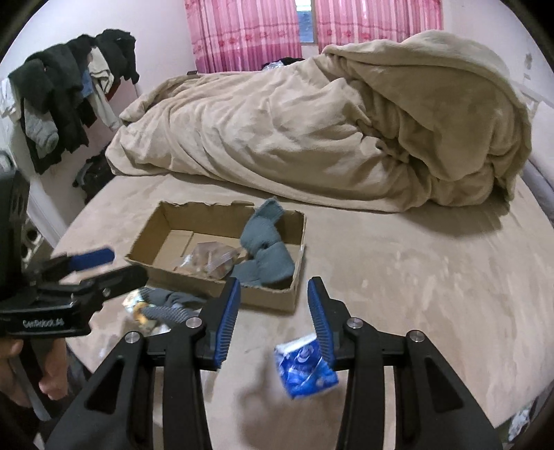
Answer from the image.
Give the pixel coordinates of a grey-blue cloth.
264,252
Which is closer to the camera if you compare point 399,160 and point 354,296?
Closer: point 354,296
How much distance separates the camera from point 258,72, in inches?
I'd estimate 23.7 inches.
Which sits further from the lens, the open cardboard box located at 262,297 or point 304,252?
Point 304,252 is further.
How far is the bunched beige duvet located at 329,125 from me, looking through this camera, in inches?
Maybe 12.4 inches.
